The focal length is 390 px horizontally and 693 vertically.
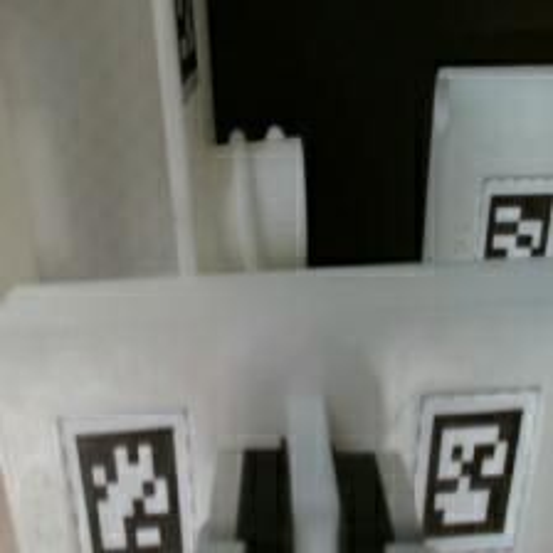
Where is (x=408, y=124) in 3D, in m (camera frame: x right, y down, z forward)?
(0.042, -0.027, 0.127)

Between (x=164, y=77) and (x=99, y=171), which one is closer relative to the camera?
(x=164, y=77)

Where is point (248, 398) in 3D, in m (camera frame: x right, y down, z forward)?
(-0.006, 0.014, 0.076)

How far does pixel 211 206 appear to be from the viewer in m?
0.09

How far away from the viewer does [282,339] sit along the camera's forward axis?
7.4 centimetres

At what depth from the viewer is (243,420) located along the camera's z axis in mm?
77

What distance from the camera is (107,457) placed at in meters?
0.08

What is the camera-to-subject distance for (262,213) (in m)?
0.09

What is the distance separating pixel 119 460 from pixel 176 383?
1.5cm

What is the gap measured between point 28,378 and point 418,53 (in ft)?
0.37

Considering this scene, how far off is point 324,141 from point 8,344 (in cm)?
9.0

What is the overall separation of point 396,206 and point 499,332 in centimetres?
6.1

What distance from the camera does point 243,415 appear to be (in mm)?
77

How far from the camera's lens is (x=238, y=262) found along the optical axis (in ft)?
0.30

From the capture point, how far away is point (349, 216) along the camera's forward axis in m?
0.13

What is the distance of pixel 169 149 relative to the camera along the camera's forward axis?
0.08 meters

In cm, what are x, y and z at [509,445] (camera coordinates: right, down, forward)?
(4.7, 2.0, 8.0)

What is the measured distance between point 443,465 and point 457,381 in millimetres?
11

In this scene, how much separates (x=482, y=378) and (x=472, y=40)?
0.236ft

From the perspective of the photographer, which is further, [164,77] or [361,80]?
[361,80]
